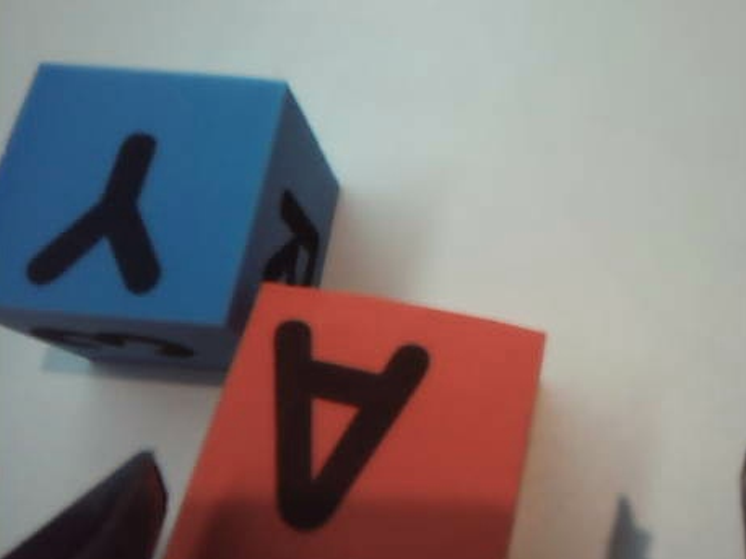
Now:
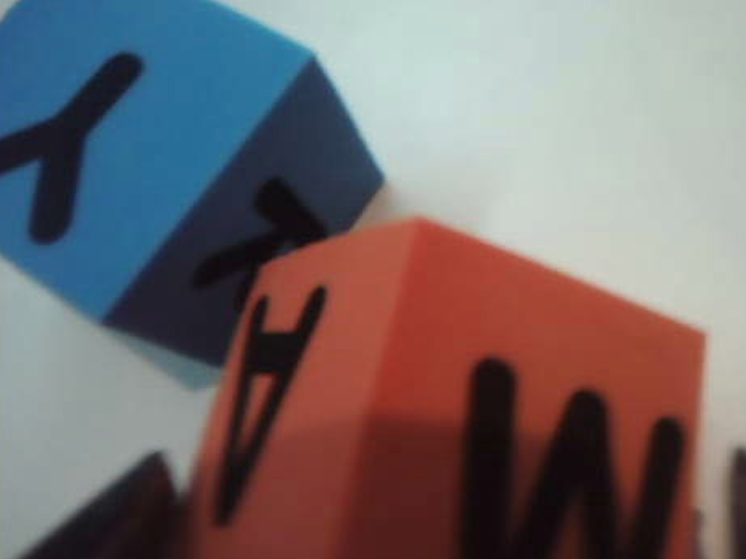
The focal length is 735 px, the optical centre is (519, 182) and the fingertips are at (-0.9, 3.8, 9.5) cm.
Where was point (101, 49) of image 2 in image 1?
[112, 138]
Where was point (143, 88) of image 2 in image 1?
[164, 156]
